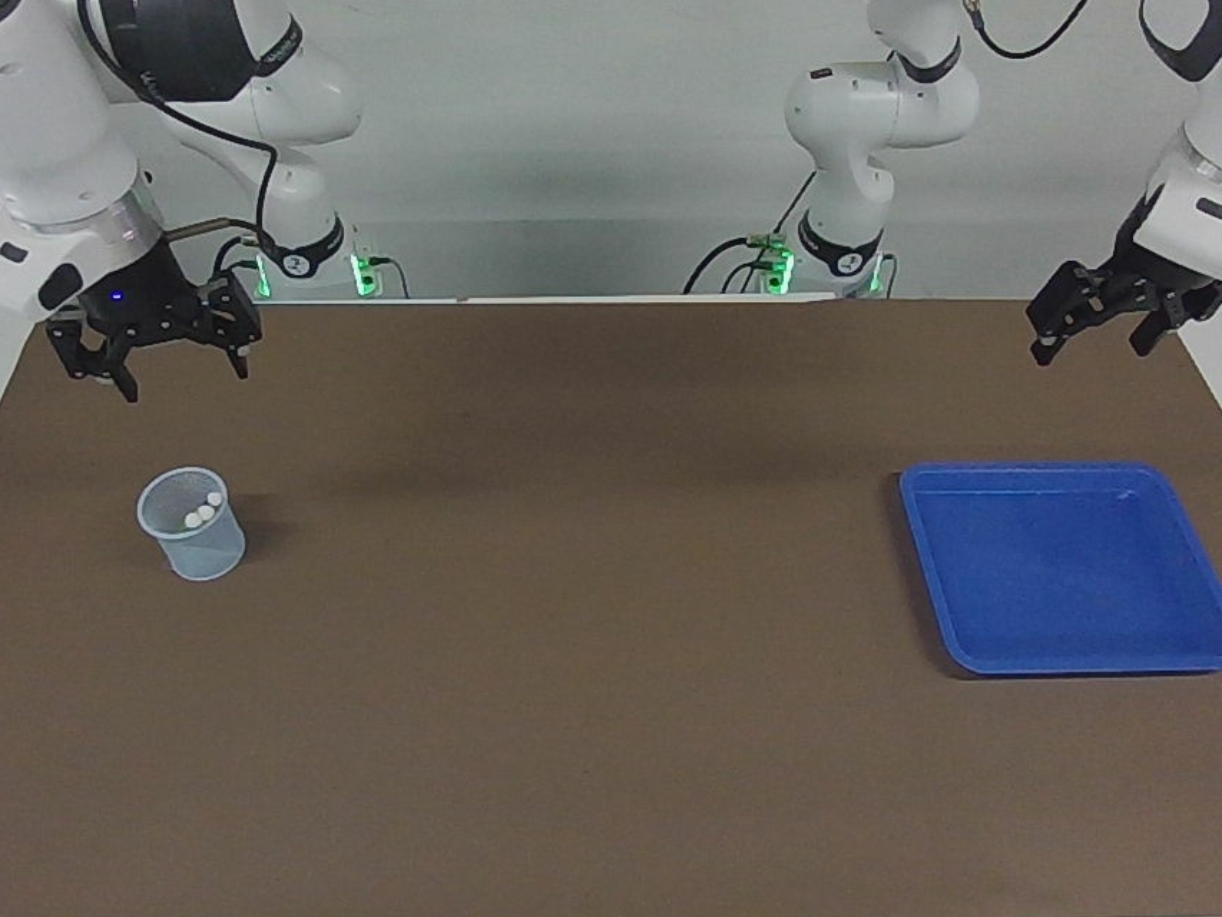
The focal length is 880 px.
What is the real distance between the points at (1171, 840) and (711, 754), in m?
0.441
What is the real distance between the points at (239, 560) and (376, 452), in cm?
20.6
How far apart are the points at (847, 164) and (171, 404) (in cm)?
94.1
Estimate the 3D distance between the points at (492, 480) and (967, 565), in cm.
56.2
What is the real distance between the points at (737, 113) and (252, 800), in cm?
146.9
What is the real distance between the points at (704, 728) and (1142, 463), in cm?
66.3
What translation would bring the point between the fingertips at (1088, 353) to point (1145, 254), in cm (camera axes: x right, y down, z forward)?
-2.8, -5.5, -12.0
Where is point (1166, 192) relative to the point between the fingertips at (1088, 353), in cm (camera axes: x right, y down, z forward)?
-5.4, -7.9, -18.2
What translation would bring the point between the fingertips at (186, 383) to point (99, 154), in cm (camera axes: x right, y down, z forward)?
4.1, -12.1, -21.3
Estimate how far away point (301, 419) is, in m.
1.119
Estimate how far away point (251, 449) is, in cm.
108.7
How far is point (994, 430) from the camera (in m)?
1.124
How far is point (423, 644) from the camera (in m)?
0.942
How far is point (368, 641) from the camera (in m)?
0.944
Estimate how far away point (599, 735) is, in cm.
88.7
